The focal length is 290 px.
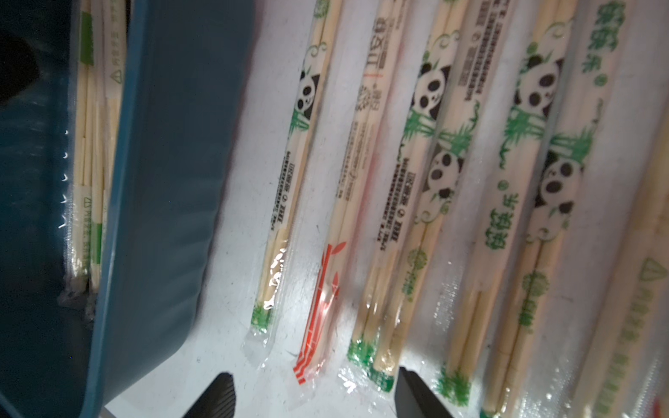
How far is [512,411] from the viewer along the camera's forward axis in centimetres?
10.9

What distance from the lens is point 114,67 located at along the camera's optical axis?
0.176 meters

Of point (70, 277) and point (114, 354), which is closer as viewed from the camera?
point (114, 354)

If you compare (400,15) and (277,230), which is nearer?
(400,15)

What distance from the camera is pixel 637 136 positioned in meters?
0.095

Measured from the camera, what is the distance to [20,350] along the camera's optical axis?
0.153 meters

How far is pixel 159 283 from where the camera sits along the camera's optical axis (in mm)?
124

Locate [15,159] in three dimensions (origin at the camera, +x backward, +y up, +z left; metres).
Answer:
(-0.187, 0.031, 0.218)

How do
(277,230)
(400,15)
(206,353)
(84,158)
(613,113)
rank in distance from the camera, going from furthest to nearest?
(84,158) → (206,353) → (277,230) → (400,15) → (613,113)

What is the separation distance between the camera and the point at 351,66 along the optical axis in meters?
0.127

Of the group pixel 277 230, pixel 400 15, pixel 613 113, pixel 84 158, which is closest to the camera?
pixel 613 113

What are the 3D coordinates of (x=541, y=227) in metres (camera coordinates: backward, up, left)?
(-0.103, -0.006, -0.071)

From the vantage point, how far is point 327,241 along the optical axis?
0.132 meters

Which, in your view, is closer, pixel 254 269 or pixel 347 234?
pixel 347 234

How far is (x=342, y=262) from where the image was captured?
0.130 metres

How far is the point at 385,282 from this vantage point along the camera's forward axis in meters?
0.124

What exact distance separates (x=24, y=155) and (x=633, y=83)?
321 mm

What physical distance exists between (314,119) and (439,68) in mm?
54

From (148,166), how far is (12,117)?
0.562 ft

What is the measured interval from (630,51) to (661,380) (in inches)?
3.81

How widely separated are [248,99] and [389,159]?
76 mm

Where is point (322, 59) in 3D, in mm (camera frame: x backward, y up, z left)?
(-129, 61, 6)

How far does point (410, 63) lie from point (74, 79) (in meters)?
0.221
